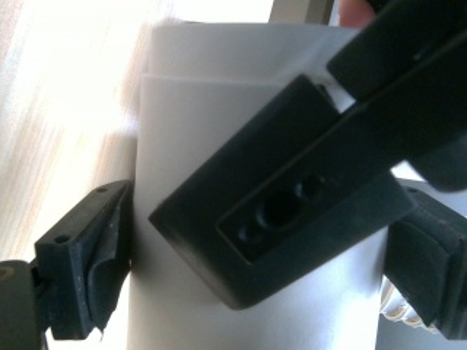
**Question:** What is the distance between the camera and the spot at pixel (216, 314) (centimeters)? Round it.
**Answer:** 7 cm

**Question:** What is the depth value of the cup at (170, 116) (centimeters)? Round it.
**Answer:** 7 cm

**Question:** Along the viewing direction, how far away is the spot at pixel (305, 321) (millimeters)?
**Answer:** 67 mm

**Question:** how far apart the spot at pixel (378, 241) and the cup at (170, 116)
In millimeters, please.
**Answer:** 55 mm

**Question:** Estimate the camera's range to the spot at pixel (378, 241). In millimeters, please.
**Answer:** 75 mm

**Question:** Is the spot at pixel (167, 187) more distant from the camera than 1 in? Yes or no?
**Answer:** yes

